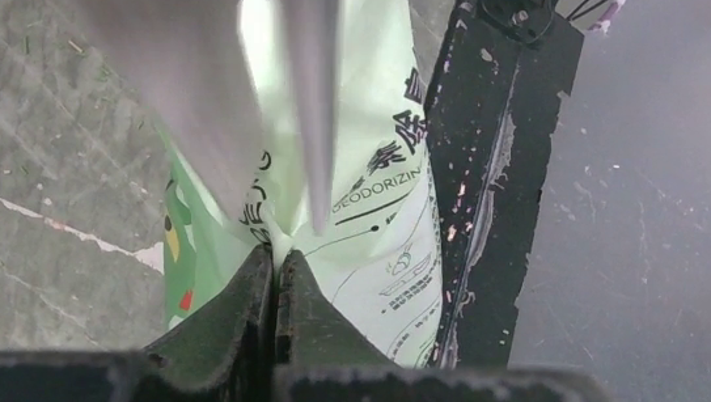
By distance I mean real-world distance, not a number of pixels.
Between the spot at (555, 313) and the spot at (444, 50), the distance is eight inches.
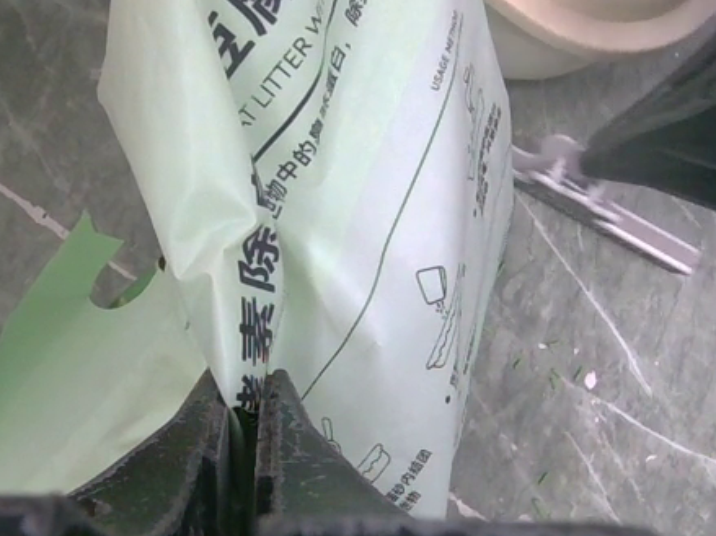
Between the spot at (654, 284) and the spot at (110, 248), the distance is ten inches.
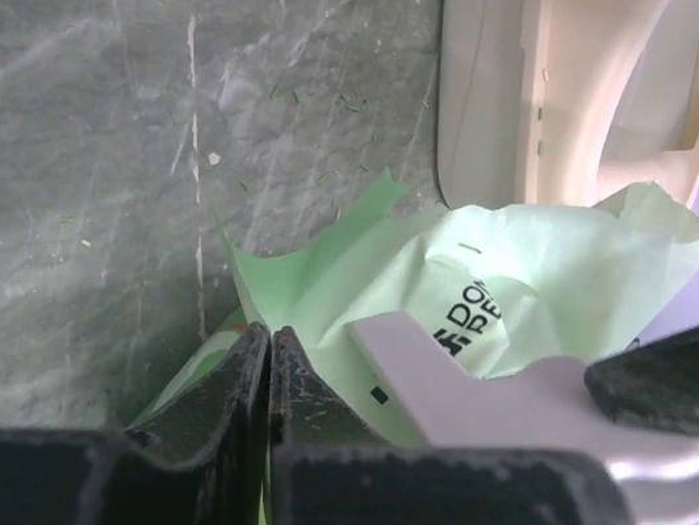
Between the spot at (633, 491) and the spot at (393, 350), the distance is two inches.
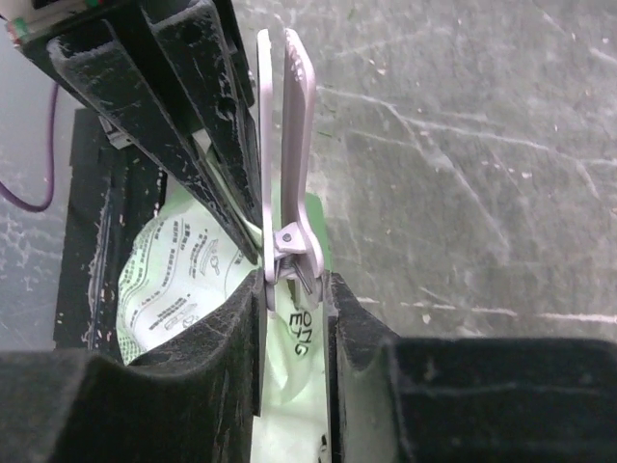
Between the spot at (441, 216) and the spot at (441, 153), the distance is two inches.
